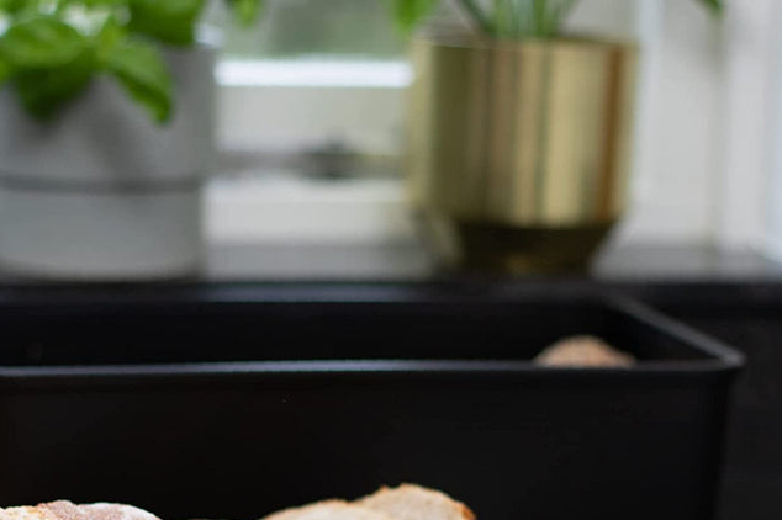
Input: What's the camera's distance to the gold planter seen at x=519, y=146? No need to be exact.
Output: Approx. 1.4 meters.
Input: Let me know the depth of the green leaf seen at x=41, y=43. No need to be exact.
Output: Approx. 1.3 meters.
